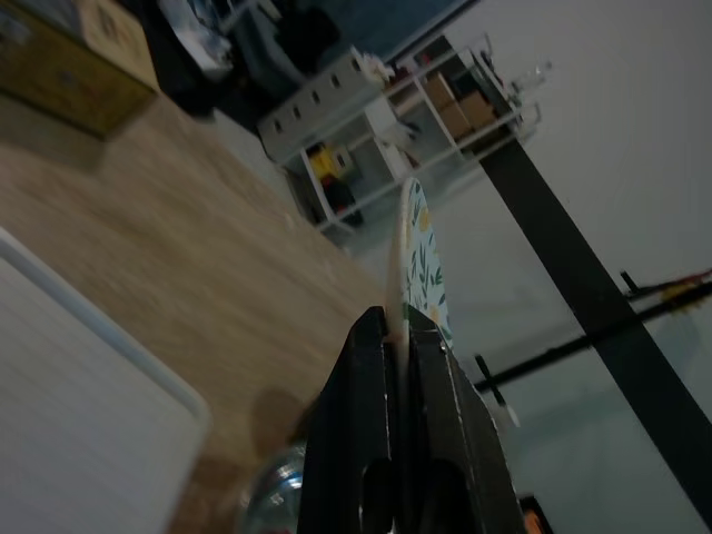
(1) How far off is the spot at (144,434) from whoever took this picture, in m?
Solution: about 0.265m
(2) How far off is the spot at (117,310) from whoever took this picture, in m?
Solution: about 0.296m
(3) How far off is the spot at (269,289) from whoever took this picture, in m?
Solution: about 0.494m
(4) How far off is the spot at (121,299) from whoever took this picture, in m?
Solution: about 0.305m
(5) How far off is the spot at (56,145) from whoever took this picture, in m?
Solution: about 0.322m
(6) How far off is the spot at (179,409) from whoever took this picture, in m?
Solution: about 0.299m
